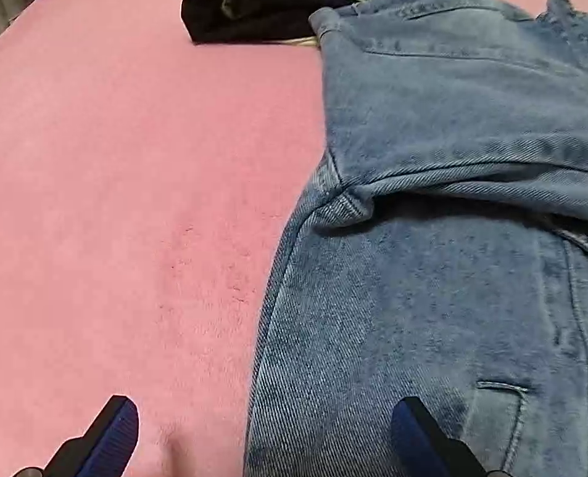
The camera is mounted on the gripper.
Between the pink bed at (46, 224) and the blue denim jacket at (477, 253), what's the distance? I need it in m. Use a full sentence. The actual distance between the pink bed at (46, 224) and the blue denim jacket at (477, 253) is close to 0.256 m.
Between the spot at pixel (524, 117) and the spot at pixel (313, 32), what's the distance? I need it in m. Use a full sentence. The actual distance between the spot at pixel (524, 117) and the spot at pixel (313, 32) is close to 0.181 m.
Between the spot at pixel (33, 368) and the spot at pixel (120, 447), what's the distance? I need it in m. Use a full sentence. The actual distance between the spot at pixel (33, 368) and the spot at pixel (120, 447) is close to 0.116 m.
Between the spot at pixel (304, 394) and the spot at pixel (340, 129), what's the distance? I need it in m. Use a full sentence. The actual distance between the spot at pixel (304, 394) and the spot at pixel (340, 129) is close to 0.136 m.
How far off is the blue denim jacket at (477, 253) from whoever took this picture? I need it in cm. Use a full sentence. Seen from the camera, the blue denim jacket at (477, 253) lies at a depth of 15.7 cm.
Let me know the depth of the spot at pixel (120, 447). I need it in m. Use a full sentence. From the lens, the spot at pixel (120, 447) is about 0.087 m away.
